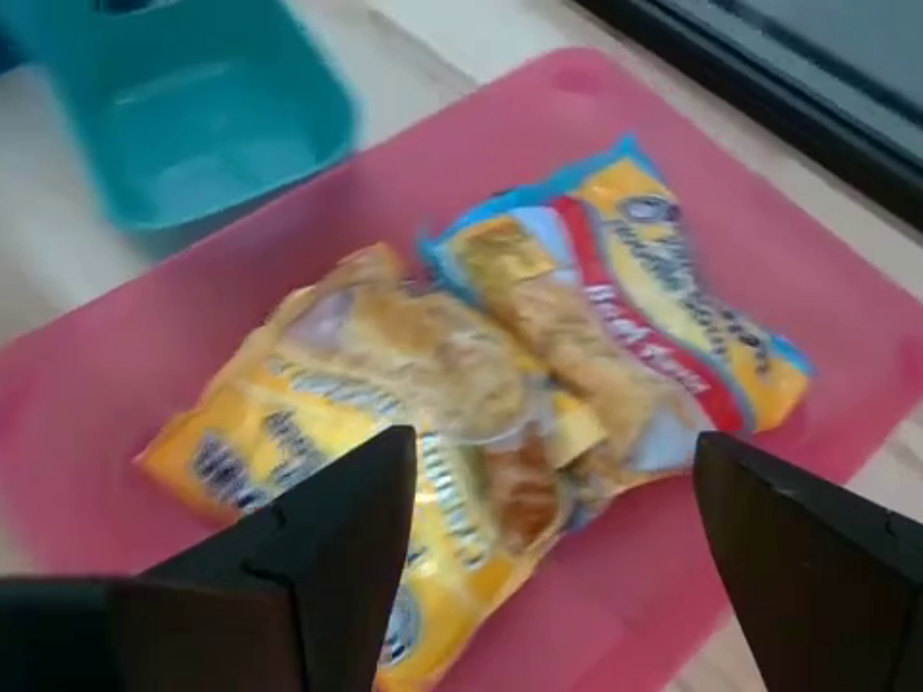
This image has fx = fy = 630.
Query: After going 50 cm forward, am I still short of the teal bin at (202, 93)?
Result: no
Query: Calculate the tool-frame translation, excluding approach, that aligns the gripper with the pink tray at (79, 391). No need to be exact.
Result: 15 cm left, then 3 cm down
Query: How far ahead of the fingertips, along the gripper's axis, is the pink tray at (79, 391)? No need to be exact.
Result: 9 cm
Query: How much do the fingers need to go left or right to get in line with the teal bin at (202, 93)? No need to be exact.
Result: 16 cm left
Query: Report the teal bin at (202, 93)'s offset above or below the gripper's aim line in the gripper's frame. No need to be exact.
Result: 7 cm up
